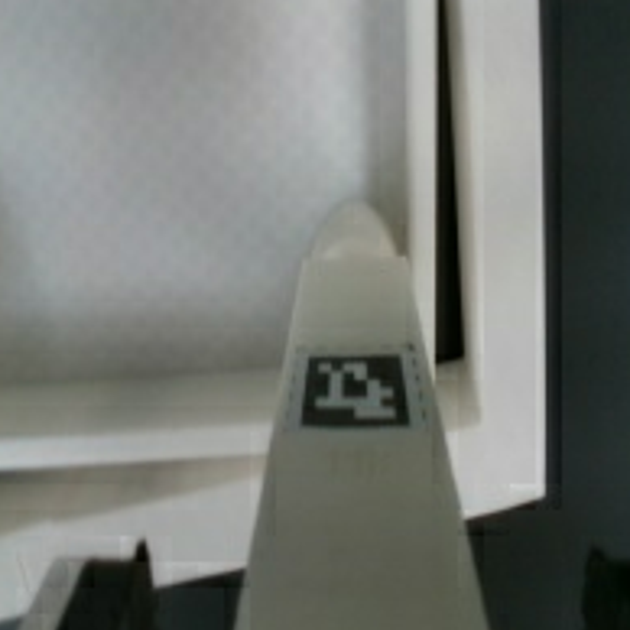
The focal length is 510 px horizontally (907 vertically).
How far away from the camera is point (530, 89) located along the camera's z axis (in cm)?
14.8

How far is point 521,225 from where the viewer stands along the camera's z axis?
0.157m

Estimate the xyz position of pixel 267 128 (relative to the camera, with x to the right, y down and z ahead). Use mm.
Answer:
(-17, -37, 183)

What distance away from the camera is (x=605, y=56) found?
17.4cm

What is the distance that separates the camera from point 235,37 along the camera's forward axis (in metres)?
0.178

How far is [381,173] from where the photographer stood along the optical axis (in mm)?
184

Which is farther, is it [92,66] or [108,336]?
[108,336]

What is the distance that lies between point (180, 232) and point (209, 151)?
0.83 inches

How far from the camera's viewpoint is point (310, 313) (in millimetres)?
109

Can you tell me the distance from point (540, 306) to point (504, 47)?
0.048 metres

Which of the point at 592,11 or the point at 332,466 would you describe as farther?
the point at 592,11

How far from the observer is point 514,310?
16.3 centimetres

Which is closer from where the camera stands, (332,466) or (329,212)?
(332,466)

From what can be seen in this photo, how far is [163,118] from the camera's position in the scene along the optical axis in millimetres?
185

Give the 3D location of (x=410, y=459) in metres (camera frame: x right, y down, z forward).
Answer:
(0.014, 0.012, 0.076)

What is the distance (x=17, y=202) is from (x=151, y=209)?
0.162 ft

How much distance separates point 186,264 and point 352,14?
80mm

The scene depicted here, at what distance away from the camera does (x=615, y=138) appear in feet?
0.588

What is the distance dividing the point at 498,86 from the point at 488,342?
0.151ft

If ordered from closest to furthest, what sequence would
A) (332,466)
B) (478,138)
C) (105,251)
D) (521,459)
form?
(332,466) → (478,138) → (521,459) → (105,251)

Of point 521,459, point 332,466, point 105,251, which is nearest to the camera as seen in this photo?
point 332,466

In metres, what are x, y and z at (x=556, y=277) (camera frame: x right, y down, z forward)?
(0.091, -0.008, 0.191)

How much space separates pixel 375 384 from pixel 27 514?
16.4 cm
